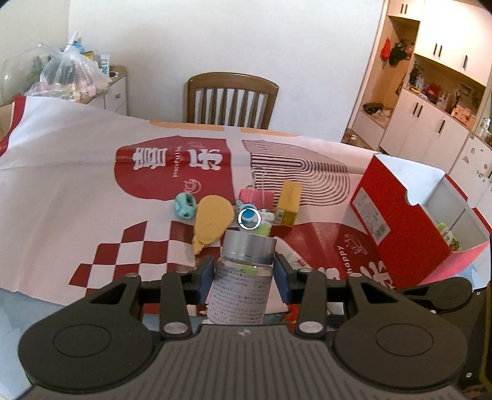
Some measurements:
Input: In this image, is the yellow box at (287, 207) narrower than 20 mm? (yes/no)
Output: No.
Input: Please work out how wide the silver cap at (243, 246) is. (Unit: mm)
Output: Maybe 18 mm.
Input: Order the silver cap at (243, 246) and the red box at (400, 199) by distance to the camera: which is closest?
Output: The silver cap, I think.
